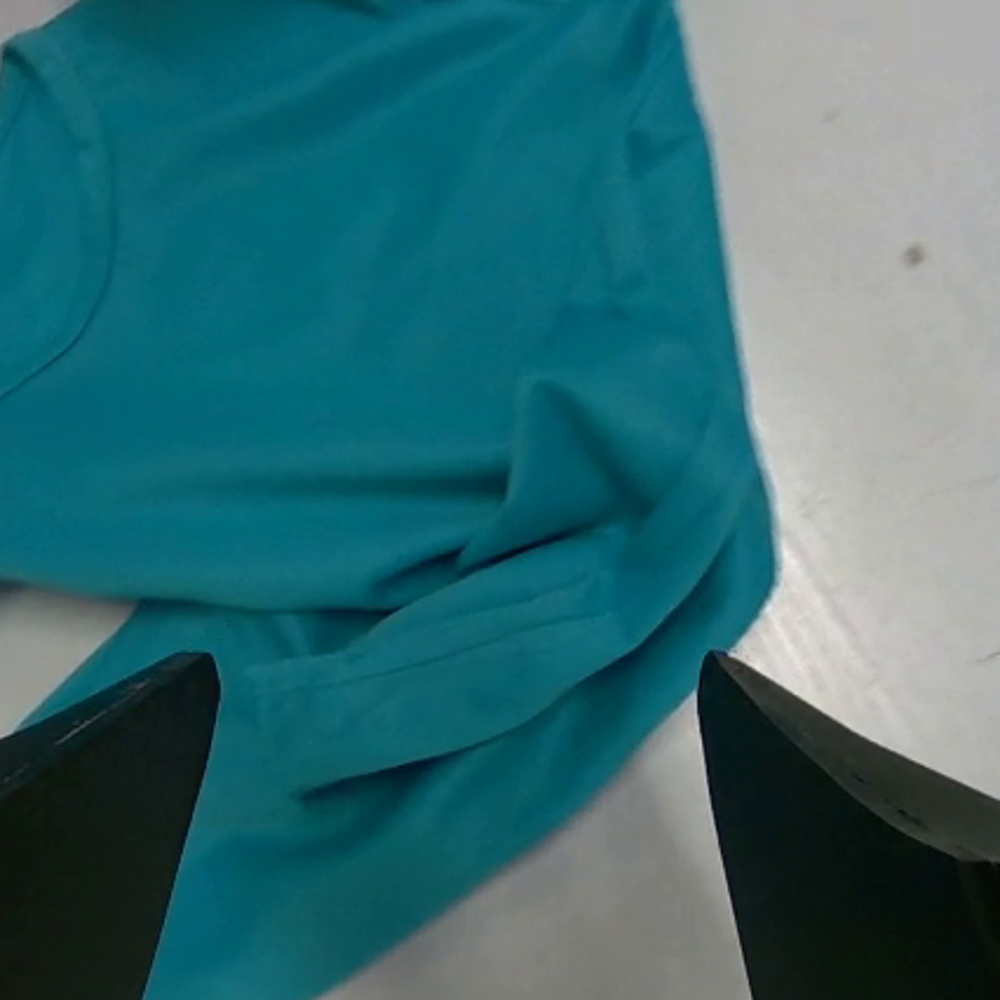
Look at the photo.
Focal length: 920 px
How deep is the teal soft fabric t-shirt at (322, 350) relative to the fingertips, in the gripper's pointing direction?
18.1 centimeters.

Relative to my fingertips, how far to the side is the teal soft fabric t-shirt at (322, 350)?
Best guess: 5.4 centimeters to the left.

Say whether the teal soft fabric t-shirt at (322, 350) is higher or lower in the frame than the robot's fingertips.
In the frame, the teal soft fabric t-shirt at (322, 350) appears higher than the robot's fingertips.

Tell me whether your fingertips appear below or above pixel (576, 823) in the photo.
In the photo, the fingertips are above pixel (576, 823).

